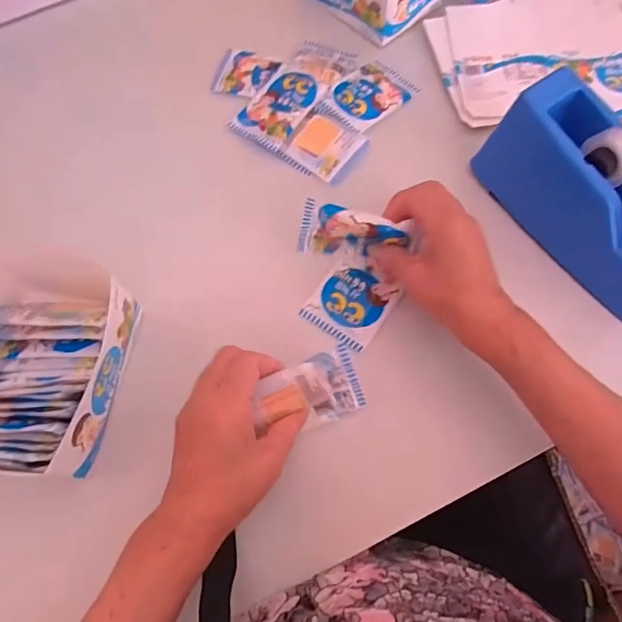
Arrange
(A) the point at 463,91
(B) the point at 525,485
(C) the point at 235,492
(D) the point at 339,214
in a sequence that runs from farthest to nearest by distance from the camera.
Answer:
(A) the point at 463,91
(B) the point at 525,485
(D) the point at 339,214
(C) the point at 235,492

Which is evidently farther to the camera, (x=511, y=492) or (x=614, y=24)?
(x=614, y=24)

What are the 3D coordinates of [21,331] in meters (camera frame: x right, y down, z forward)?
(-0.216, 0.015, 0.358)

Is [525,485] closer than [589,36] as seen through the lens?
Yes

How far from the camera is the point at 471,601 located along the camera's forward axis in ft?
1.029

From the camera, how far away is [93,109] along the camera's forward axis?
59.4cm

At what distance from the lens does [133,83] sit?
60.2 centimetres

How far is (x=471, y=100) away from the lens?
49.4cm

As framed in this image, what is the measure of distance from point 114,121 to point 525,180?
0.487 metres

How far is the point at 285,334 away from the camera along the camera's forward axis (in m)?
0.674

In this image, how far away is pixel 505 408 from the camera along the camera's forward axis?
367 mm

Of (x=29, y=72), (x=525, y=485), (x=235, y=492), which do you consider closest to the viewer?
(x=235, y=492)

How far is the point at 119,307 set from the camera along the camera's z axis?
353 millimetres

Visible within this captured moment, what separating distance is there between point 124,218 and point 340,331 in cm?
35.6

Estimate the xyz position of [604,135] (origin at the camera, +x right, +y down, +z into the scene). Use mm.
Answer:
(231, -138, 379)

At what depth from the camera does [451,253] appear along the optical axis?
0.335 meters

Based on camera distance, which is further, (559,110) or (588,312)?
(588,312)

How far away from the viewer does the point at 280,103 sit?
479 mm

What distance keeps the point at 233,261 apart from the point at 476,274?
392mm

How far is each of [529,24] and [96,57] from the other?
51.3 centimetres

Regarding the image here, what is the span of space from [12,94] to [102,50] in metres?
0.117

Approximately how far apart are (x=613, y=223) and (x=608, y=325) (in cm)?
12.4

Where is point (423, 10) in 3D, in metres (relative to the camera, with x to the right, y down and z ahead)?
(0.127, -0.338, 0.540)
